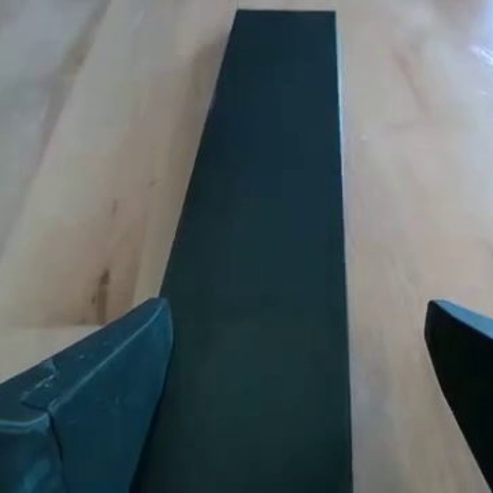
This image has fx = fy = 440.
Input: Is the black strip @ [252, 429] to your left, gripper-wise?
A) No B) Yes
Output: B
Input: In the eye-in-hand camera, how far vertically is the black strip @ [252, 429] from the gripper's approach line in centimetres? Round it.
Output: down: 1 centimetre
